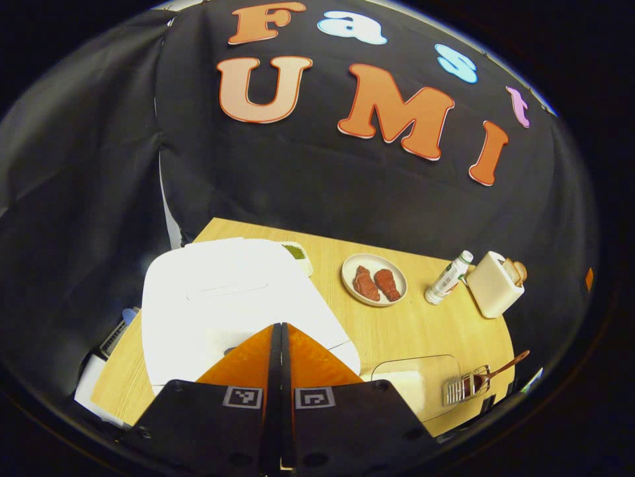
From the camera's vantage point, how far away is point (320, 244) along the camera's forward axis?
0.721m

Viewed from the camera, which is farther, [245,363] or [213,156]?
[213,156]

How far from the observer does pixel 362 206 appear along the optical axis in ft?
2.442

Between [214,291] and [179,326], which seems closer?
[179,326]

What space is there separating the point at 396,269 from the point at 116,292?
1.055 meters

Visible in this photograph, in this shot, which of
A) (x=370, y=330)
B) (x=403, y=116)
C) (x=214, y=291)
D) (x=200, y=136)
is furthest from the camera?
(x=200, y=136)

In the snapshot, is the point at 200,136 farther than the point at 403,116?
Yes

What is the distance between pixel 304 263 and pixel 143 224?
686mm

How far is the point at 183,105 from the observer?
1.670 ft

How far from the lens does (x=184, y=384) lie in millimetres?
52

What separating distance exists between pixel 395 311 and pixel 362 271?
16.5cm

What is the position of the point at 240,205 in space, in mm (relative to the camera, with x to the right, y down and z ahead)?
(-303, -150, 791)

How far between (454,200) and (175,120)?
43.70 inches

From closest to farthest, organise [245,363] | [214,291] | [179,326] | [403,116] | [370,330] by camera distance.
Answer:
[245,363] → [179,326] → [214,291] → [370,330] → [403,116]

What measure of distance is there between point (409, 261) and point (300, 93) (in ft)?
2.409

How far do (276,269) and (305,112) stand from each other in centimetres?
56.3

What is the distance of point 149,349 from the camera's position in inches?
4.94

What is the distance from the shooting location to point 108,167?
0.394 m

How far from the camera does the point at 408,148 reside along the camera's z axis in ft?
1.940

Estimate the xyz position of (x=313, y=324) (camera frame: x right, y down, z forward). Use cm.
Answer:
(-0.2, 10.6, 21.4)

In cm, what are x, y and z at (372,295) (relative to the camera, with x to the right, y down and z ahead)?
(14.9, 16.8, 52.5)

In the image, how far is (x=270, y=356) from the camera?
0.096 m

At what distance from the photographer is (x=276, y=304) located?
8.76 inches
